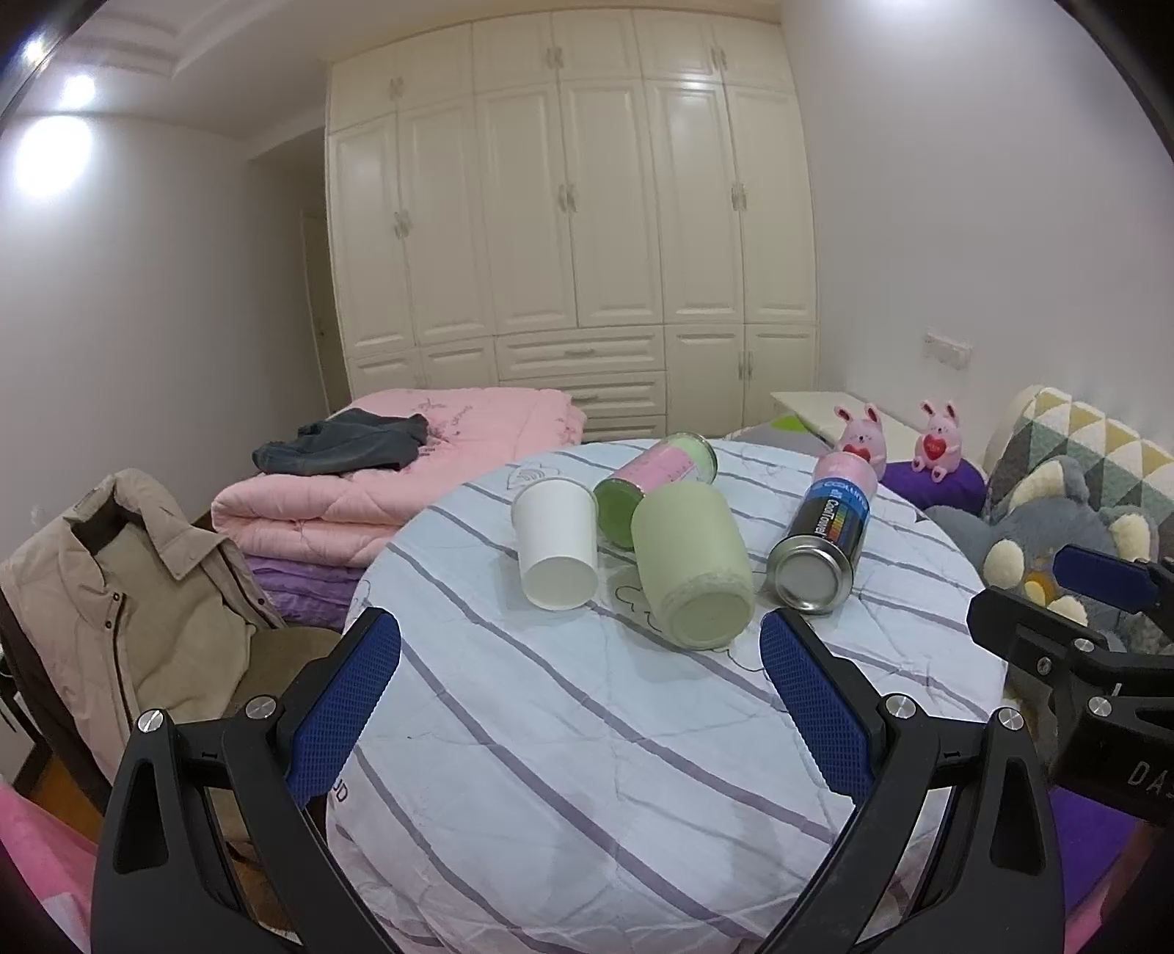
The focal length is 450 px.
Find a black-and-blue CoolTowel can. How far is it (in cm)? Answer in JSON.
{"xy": [822, 547], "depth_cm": 25.7}
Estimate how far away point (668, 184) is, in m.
1.683
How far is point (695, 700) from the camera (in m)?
0.224
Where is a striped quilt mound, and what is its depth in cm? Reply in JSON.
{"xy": [588, 734], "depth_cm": 21.0}
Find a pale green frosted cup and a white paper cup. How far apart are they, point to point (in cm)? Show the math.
Pale green frosted cup: at (693, 569), depth ≈ 24.8 cm
White paper cup: at (555, 541), depth ≈ 30.1 cm
Difference across the image ≈ 8.1 cm
Depth difference = 30.1 - 24.8 = 5.3 cm
Total distance = √(difference across the image² + depth difference²) = √(8.1² + 5.3²) = 9.7 cm
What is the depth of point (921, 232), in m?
0.997
